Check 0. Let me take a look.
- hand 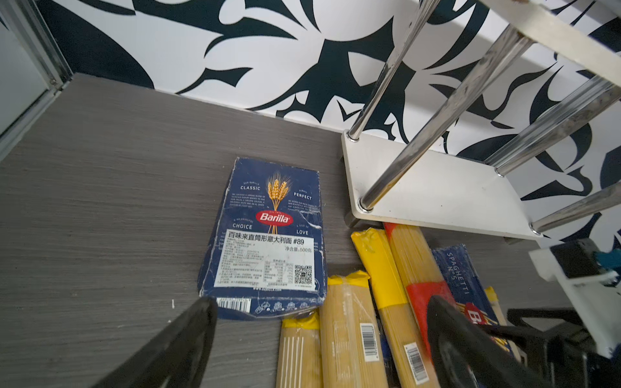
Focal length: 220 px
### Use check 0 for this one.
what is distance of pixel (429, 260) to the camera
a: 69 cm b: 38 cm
b

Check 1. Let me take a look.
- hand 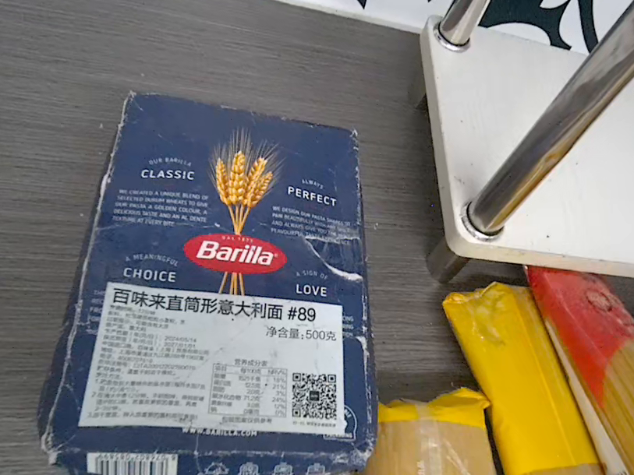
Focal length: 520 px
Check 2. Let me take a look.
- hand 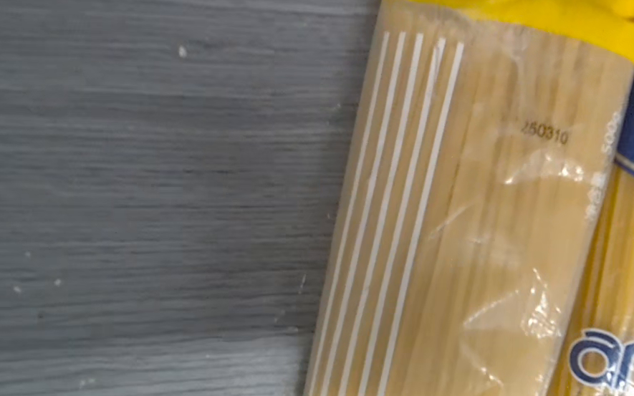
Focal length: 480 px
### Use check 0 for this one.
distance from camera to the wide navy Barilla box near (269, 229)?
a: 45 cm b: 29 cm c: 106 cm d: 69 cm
b

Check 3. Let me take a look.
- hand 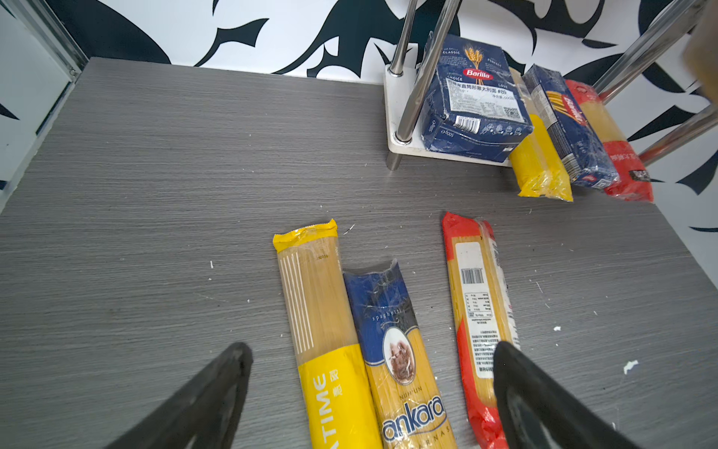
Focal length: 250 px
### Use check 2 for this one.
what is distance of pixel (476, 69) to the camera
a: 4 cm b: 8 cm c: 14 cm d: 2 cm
c

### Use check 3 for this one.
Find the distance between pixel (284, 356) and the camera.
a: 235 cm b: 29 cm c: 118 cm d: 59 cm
b

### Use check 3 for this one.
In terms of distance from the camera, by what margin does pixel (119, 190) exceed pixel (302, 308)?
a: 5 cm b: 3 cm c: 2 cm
a

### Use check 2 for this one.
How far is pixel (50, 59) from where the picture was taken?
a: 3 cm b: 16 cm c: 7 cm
b

